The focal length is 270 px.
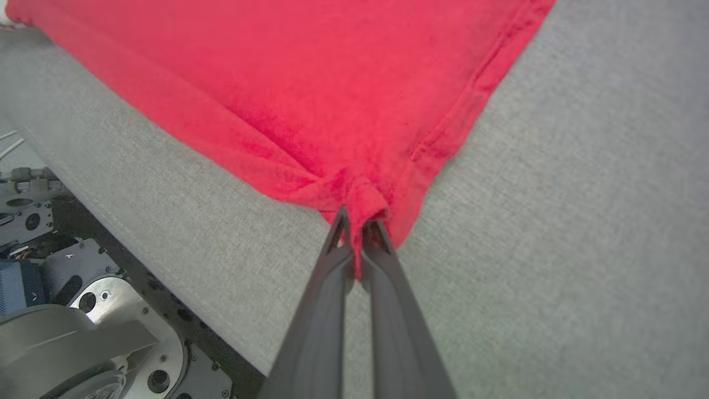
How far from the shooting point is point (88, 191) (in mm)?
162

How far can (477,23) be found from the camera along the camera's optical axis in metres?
0.159

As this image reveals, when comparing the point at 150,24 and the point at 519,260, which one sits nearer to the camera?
the point at 519,260

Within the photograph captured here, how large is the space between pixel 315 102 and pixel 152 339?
14.28 inches

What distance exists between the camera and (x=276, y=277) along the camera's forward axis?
14.6 centimetres

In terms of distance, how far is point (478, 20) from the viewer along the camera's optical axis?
15.9 cm

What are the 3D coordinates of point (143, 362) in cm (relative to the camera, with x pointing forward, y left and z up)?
(32.4, 25.9, -20.7)

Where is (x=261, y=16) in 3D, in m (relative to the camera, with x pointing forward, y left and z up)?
(0.167, 0.057, 0.113)

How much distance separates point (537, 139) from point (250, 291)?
0.178 m

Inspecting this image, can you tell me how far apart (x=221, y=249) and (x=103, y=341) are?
0.925 ft

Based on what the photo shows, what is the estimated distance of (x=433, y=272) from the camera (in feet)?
0.448

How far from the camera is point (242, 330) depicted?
0.475 ft

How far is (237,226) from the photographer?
15.0cm

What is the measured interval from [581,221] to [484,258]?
0.056 metres

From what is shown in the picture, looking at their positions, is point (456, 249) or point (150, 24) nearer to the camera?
point (456, 249)

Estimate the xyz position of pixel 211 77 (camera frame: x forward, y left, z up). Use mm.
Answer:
(162, 85, 72)

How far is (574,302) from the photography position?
0.130 m

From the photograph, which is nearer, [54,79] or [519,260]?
[519,260]

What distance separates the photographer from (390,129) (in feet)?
0.491

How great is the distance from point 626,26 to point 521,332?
0.204 m

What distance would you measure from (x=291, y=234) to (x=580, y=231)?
0.152 metres
